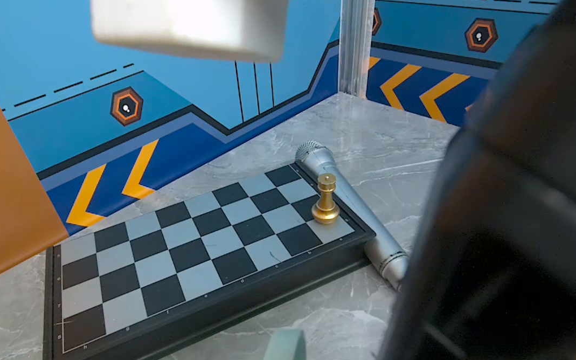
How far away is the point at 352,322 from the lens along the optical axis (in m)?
0.329

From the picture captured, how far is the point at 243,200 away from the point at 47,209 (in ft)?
0.852

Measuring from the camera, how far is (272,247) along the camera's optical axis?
35.9 centimetres

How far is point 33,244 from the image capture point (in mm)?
438

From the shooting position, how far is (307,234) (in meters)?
0.373

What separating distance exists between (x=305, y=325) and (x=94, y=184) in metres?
0.342

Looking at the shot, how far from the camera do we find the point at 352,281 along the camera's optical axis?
36.8 centimetres

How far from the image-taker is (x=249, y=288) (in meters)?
0.321

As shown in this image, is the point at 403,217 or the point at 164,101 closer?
the point at 403,217

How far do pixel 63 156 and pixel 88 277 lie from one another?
0.178m

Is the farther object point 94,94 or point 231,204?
point 94,94

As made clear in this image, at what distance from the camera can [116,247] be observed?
0.367m

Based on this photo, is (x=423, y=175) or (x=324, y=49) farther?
(x=324, y=49)

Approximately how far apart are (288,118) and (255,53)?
25.56 inches

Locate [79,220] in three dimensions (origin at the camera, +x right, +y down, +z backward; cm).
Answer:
(-29.1, 5.2, -47.5)

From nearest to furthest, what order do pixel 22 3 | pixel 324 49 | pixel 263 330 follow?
pixel 263 330 < pixel 22 3 < pixel 324 49

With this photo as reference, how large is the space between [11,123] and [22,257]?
0.533 ft

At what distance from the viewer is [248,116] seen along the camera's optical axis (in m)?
0.644

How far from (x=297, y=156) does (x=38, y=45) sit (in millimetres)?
321

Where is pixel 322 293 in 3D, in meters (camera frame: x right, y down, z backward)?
(0.033, 0.107, -0.357)

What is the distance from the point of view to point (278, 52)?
0.078 m

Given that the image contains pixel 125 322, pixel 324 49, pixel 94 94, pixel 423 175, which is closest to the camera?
pixel 125 322

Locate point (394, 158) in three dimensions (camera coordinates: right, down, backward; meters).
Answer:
(0.150, -0.025, -0.550)
